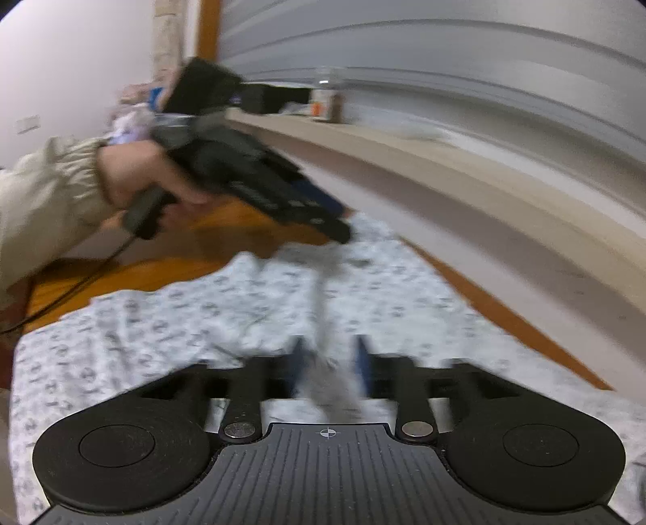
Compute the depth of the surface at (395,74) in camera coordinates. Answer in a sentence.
Measured from the camera, the surface at (395,74) is 372 millimetres away.
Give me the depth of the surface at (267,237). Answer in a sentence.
The depth of the surface at (267,237) is 351 millimetres.
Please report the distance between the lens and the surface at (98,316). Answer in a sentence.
From where the picture was taken, the surface at (98,316) is about 203 millimetres away.
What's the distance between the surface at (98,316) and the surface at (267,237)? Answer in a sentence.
The direct distance between the surface at (98,316) and the surface at (267,237) works out to 212 millimetres.
